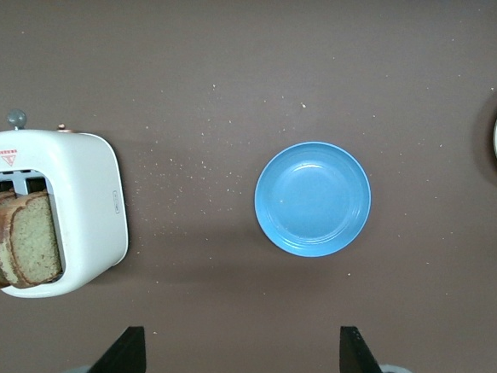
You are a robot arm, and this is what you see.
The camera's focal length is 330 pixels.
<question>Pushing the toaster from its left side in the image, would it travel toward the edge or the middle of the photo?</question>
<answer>the middle</answer>
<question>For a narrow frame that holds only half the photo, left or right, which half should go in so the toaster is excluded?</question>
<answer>right</answer>
